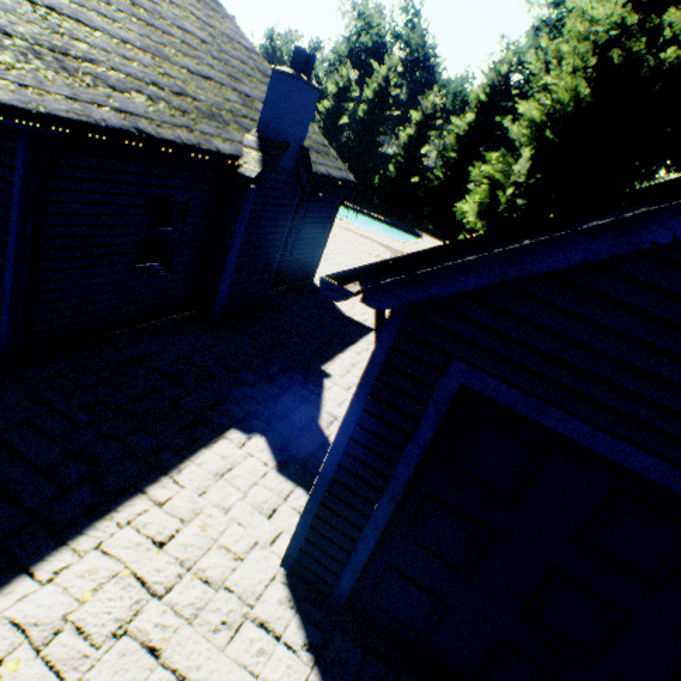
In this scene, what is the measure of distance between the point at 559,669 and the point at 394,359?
3.02m

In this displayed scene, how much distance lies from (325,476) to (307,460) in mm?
2323

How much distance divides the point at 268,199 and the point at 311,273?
589cm

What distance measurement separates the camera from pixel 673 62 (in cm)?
2437

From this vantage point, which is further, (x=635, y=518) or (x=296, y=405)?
(x=296, y=405)

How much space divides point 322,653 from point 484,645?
1.49 metres

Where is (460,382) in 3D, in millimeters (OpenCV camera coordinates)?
(971, 329, 3781)

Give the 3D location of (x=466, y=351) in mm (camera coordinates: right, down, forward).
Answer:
(999, 74, 3703)

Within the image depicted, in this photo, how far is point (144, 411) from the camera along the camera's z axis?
633 centimetres

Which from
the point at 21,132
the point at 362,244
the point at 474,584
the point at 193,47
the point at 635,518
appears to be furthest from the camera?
the point at 362,244

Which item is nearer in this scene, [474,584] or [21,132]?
[474,584]

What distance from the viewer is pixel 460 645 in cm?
445

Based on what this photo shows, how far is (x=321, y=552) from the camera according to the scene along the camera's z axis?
4.76 metres

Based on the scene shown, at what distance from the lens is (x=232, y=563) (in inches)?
189

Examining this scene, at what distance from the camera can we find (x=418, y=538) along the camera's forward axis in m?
4.35

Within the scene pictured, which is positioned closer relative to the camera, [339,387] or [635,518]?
[635,518]

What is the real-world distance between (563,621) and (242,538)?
3177mm

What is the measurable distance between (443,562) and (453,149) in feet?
144

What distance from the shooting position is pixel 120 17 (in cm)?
679

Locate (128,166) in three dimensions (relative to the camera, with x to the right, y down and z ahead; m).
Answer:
(-3.20, -2.63, 6.48)

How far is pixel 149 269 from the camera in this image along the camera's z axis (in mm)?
8441

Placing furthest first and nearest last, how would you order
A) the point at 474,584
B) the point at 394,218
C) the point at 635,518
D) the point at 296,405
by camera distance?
1. the point at 394,218
2. the point at 296,405
3. the point at 474,584
4. the point at 635,518

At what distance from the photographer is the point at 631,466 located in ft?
11.4
